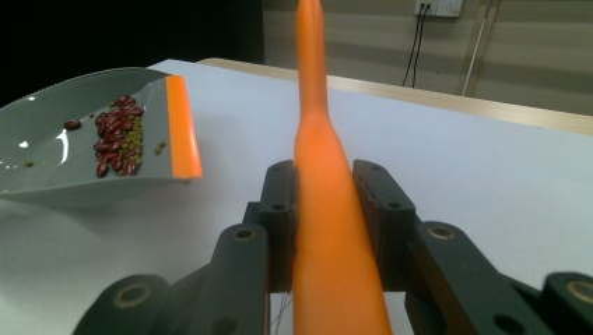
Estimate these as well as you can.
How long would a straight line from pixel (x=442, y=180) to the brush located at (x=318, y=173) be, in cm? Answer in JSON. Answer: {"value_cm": 17.6}
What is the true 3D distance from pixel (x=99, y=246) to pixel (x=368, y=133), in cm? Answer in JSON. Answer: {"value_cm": 25.2}
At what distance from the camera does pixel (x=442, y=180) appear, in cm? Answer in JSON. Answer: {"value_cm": 24.5}
